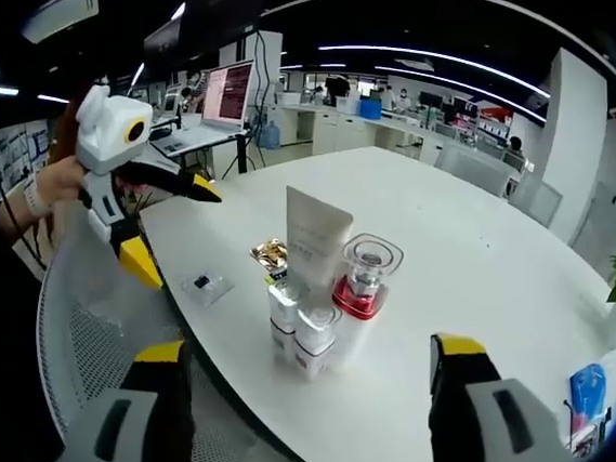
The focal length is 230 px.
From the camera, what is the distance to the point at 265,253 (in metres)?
0.389

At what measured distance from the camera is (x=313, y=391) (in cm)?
20.3

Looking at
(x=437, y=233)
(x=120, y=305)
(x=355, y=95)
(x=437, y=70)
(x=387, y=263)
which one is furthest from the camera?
(x=437, y=70)

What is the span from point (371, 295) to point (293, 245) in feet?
0.241

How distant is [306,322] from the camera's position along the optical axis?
15.4cm

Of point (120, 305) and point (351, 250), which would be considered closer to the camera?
point (351, 250)

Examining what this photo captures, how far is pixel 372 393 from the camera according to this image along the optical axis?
0.654 feet

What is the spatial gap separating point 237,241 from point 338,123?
2.740 m

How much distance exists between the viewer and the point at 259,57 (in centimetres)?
329.9

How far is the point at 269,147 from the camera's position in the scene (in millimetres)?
3505

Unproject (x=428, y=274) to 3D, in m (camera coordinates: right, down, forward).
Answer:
(0.215, 0.076, 0.364)

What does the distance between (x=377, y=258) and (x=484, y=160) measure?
1335mm

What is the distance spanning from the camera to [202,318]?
0.268 m

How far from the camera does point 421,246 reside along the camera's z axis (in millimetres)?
432

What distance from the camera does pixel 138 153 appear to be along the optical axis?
0.627 feet

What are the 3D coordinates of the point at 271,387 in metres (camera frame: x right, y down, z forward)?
(-0.041, 0.170, 0.203)

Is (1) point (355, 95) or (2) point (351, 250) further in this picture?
(1) point (355, 95)

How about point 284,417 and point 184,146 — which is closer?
point 284,417

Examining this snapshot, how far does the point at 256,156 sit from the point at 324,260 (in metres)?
3.308

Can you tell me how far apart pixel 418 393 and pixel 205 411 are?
242 mm

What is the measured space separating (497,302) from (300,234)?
15.87 inches

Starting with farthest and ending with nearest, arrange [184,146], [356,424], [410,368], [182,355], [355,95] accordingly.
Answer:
[355,95] > [184,146] > [410,368] > [356,424] > [182,355]

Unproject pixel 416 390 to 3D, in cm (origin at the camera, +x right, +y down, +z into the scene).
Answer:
(12.7, 18.5, 19.7)
